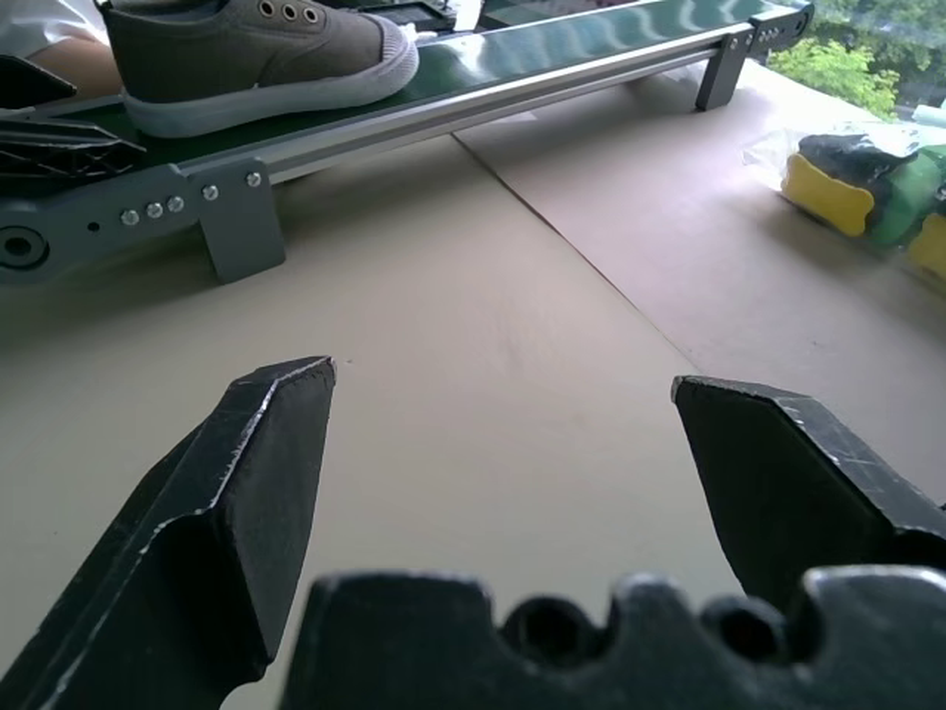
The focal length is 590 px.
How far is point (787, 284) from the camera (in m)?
0.344
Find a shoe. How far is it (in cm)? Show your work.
Pixel: (259, 59)
Edge pixels: (118, 68), (417, 68)
Size in pixels = 417 − 118 = 299 px
Real size ≈ 15.6 cm
Depth = focal length × real size ÷ size in pixels = 590 × 15.6 ÷ 299 = 30.8 cm
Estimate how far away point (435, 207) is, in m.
0.391
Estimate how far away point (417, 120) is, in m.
0.345
